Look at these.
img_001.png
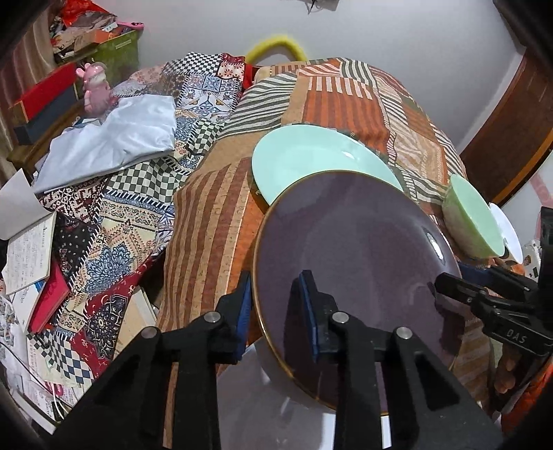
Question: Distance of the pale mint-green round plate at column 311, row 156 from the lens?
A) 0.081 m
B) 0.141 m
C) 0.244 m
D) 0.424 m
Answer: C

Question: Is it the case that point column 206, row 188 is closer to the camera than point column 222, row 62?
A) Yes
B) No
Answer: A

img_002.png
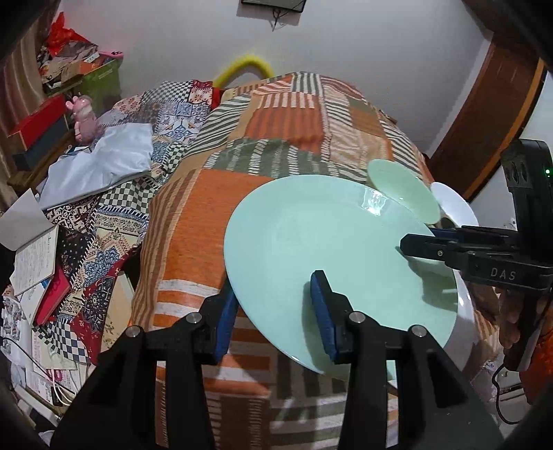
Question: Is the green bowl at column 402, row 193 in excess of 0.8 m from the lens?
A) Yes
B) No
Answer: B

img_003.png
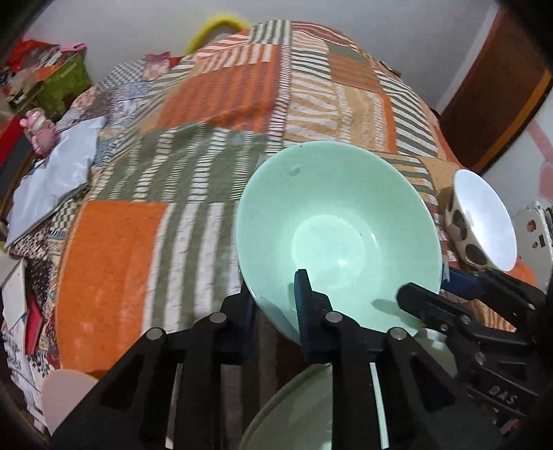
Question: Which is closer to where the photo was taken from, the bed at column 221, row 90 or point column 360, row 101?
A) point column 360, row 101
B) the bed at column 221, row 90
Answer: B

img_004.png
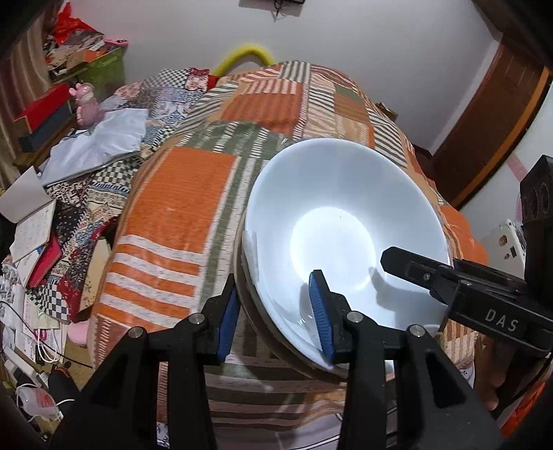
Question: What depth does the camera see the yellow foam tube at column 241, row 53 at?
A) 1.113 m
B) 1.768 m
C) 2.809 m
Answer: A

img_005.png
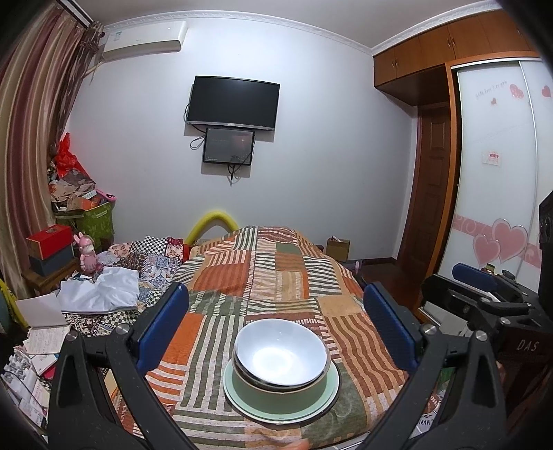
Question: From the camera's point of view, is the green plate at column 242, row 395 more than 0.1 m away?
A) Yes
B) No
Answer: A

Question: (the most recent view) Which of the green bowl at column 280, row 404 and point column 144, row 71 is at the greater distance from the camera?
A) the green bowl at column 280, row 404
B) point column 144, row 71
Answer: B

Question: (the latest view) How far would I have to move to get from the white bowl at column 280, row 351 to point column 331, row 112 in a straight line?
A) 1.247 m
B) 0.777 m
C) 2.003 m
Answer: C

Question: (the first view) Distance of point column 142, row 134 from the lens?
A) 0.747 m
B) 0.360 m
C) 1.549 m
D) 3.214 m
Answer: B

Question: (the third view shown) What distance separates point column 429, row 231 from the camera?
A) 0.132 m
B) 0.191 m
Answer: A

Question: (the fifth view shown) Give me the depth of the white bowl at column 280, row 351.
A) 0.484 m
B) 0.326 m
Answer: B

